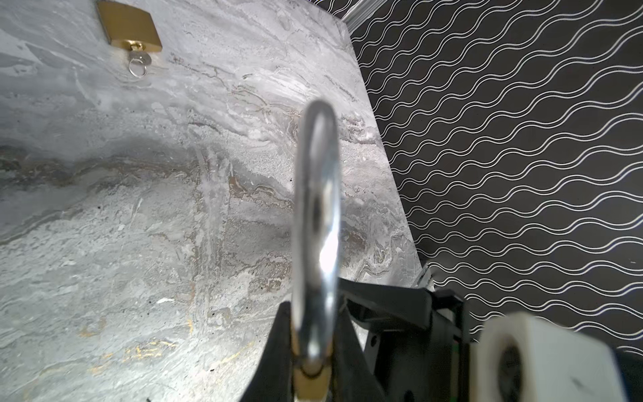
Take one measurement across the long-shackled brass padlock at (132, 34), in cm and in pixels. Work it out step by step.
Real span ≈ 5.1 cm
Endpoints: (109, 43), (154, 26)
Span in pixels = √((154 − 109)² + (43 − 26)²) = 48 px
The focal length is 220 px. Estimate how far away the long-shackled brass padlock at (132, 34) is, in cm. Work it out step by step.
Depth = focal length × real span ÷ span in pixels = 220 × 5.1 ÷ 48 = 23.4 cm
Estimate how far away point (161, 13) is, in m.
0.289
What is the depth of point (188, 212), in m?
0.257
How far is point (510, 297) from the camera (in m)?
0.554
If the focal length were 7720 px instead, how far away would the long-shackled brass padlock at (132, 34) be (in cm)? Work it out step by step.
Depth = focal length × real span ÷ span in pixels = 7720 × 5.1 ÷ 48 = 820.2 cm
